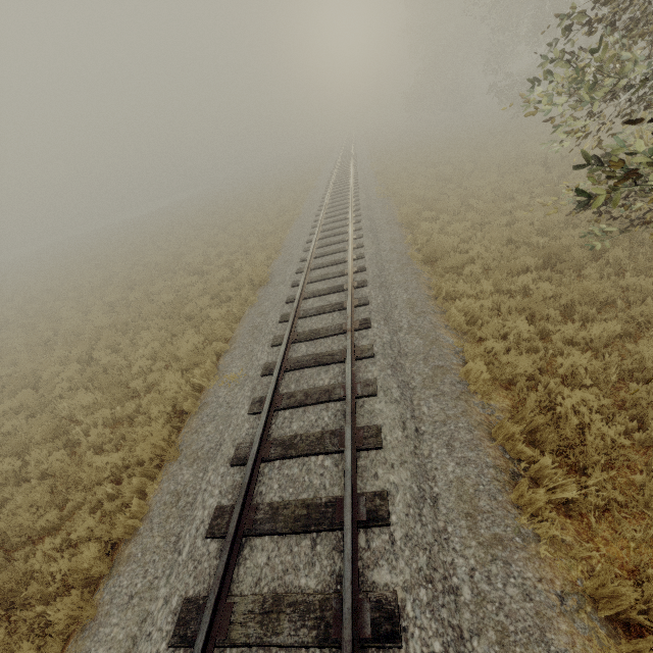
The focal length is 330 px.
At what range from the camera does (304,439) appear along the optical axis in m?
5.33

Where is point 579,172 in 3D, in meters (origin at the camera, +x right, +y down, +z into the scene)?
(9.75, -5.93, 12.61)

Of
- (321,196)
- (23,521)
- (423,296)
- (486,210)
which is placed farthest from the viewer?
(321,196)

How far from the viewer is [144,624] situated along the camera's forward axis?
3.93 metres

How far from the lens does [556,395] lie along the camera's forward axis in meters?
5.38

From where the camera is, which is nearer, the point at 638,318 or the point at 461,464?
the point at 461,464

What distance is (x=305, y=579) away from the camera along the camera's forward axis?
12.3ft

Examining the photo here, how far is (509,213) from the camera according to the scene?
1235 centimetres

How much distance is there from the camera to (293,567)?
387 centimetres

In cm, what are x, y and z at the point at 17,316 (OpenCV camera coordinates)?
(-1712, -54, 1811)

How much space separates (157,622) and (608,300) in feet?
31.4

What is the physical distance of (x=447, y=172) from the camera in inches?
761

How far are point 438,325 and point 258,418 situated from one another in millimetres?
4338

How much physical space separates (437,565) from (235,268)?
13.6m

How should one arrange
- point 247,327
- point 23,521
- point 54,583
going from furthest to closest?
point 247,327
point 23,521
point 54,583

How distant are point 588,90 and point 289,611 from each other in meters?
7.55

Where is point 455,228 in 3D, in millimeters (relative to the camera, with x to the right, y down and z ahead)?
(4599, -3508, 11633)

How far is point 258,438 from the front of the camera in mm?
5379

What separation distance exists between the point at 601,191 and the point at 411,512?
412 centimetres

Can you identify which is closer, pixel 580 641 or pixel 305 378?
pixel 580 641

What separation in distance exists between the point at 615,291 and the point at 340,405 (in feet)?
20.9

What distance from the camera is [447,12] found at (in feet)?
109

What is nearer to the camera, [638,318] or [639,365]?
[639,365]
